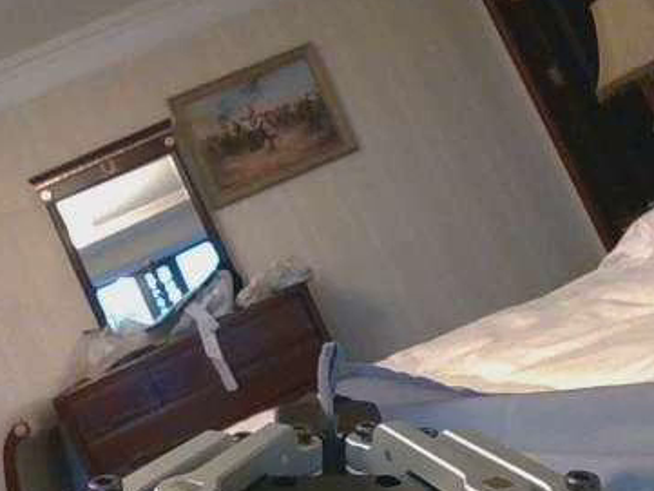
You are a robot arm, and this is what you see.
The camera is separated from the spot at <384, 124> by 3.78 meters.
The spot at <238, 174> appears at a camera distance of 3.63 meters.
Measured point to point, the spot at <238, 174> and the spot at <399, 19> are 1.22 meters apart.
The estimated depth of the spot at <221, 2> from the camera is 3.73 meters.
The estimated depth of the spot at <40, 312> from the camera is 3.42 meters.
